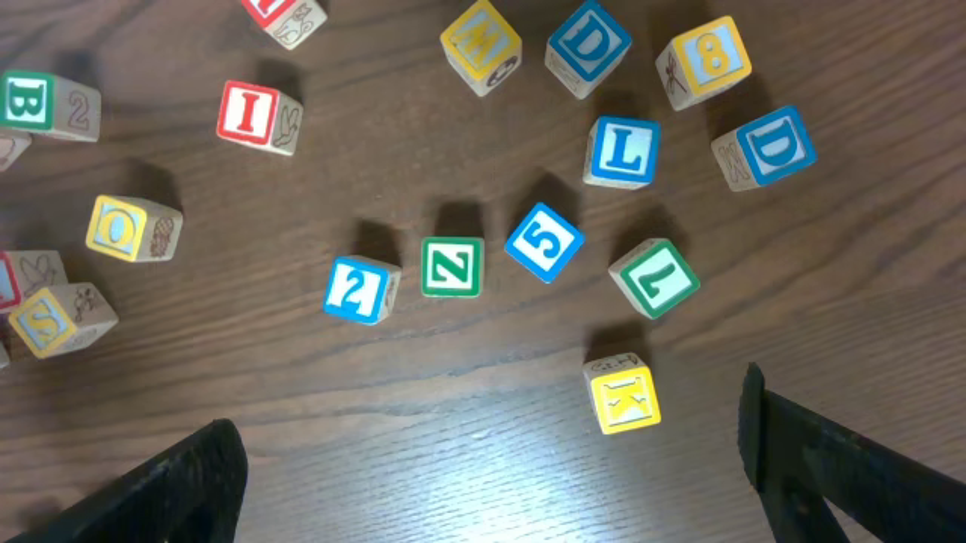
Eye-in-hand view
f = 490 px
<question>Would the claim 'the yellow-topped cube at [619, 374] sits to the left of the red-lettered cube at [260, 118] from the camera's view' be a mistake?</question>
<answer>yes</answer>
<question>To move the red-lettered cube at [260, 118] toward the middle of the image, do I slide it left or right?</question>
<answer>right</answer>
